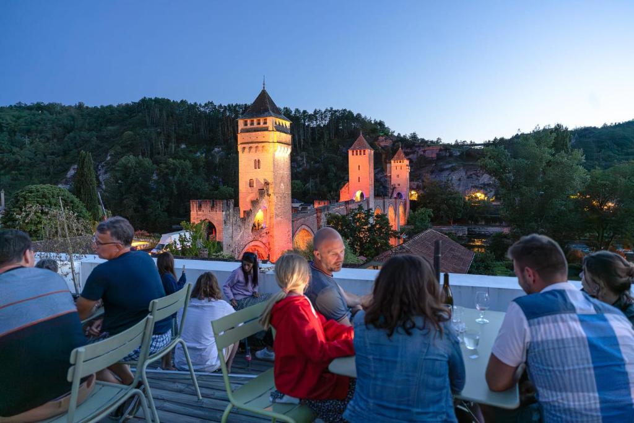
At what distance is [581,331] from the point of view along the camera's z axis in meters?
1.50

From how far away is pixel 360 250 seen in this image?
2316 centimetres

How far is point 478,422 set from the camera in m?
2.12

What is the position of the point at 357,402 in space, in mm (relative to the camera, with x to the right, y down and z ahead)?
(150, 707, 1601)

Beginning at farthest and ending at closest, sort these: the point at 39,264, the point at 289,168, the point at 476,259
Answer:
the point at 289,168
the point at 476,259
the point at 39,264

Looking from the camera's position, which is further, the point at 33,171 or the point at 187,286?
the point at 33,171

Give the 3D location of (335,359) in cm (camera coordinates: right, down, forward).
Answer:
(8, 63, 185)

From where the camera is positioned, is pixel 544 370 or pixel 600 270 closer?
pixel 544 370

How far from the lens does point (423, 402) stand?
1.50 metres

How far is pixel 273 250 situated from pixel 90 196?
1261 cm

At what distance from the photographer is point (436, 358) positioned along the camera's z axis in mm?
1488

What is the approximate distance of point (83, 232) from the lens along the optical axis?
552 cm

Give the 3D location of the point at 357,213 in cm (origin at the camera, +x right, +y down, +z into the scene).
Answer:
(228, 10, 2431)

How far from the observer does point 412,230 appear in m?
40.1

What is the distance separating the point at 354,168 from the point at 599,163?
118ft

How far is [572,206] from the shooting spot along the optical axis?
2366 centimetres

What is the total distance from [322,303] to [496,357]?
0.89 meters

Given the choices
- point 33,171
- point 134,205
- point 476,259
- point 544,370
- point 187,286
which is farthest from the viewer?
point 33,171

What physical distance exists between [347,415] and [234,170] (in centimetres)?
5163

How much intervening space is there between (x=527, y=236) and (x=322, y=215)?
25425 mm

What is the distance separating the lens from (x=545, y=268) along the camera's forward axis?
1706mm

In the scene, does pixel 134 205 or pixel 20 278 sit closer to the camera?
pixel 20 278

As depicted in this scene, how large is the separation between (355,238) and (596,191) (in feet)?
47.8
